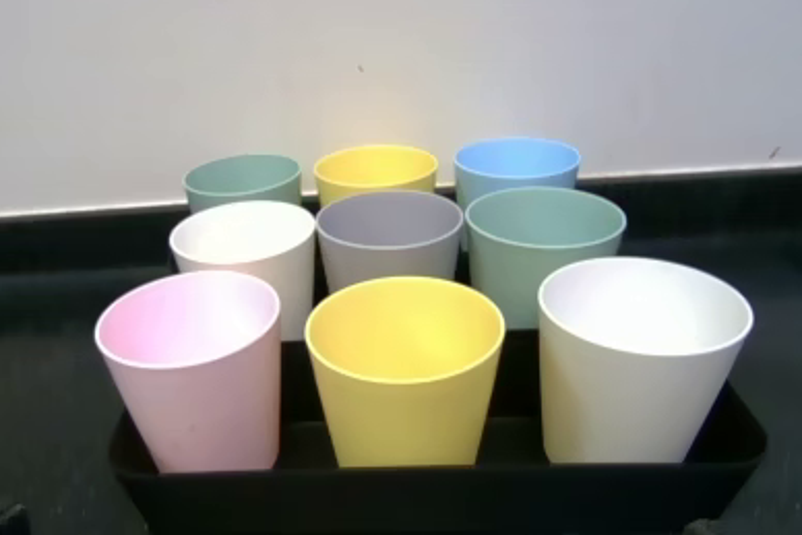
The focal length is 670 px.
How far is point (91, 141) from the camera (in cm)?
46.1
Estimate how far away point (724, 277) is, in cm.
42.3
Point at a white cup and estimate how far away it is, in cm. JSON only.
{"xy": [645, 325], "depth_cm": 28.2}
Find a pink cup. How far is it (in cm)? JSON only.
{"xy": [191, 327], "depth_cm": 29.5}
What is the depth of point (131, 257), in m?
0.490
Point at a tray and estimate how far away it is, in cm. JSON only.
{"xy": [517, 496], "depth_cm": 26.3}
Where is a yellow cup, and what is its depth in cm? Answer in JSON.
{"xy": [406, 333], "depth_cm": 28.9}
